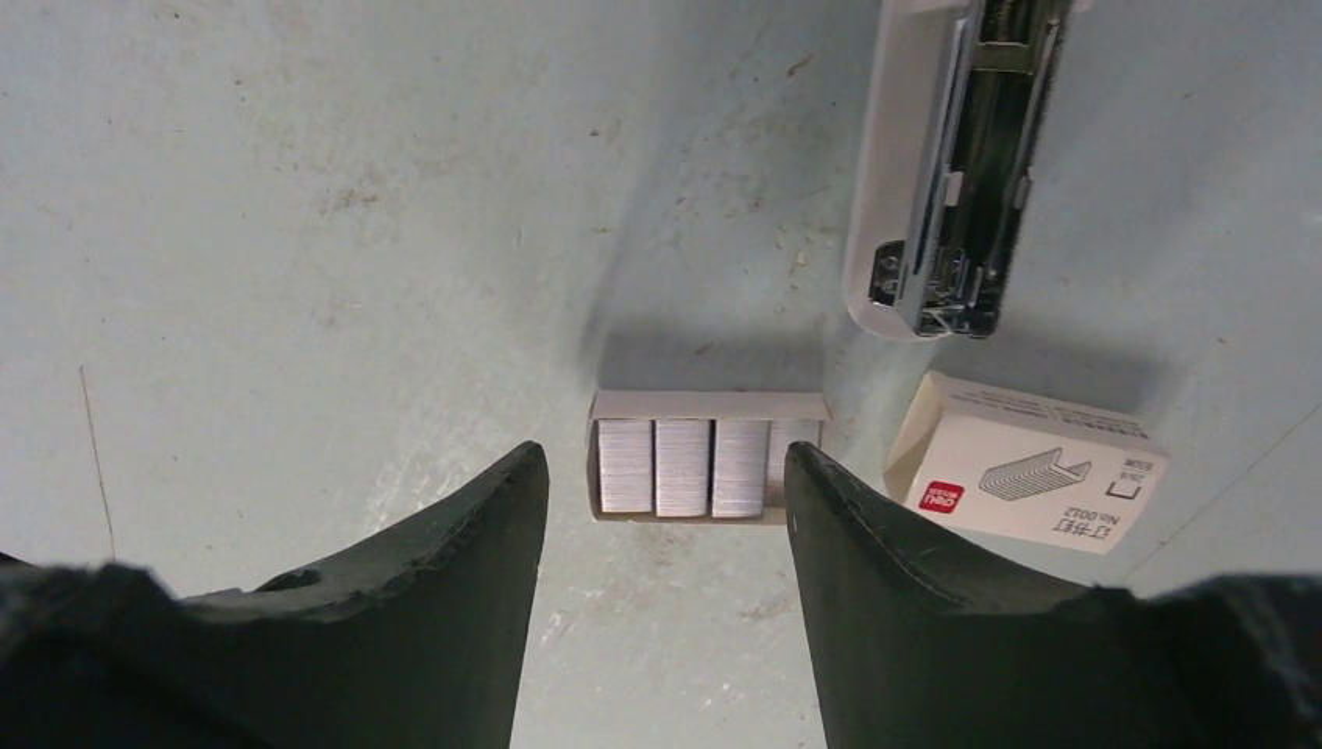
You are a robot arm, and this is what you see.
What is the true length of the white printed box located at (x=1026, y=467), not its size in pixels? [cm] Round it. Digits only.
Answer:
6
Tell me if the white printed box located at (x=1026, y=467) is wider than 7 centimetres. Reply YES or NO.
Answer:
NO
